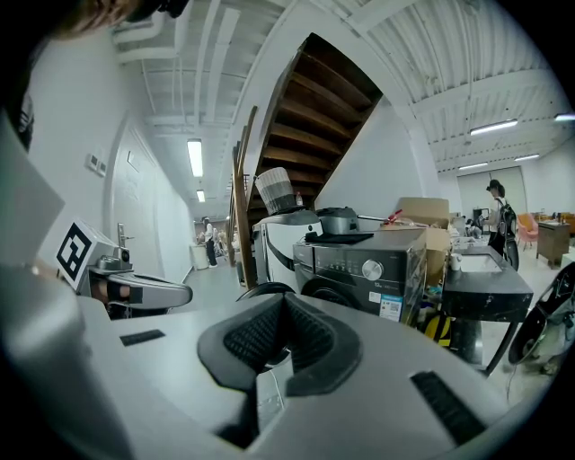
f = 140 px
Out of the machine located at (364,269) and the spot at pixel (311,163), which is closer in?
the machine located at (364,269)
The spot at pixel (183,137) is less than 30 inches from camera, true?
no
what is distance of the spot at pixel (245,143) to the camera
1576 millimetres
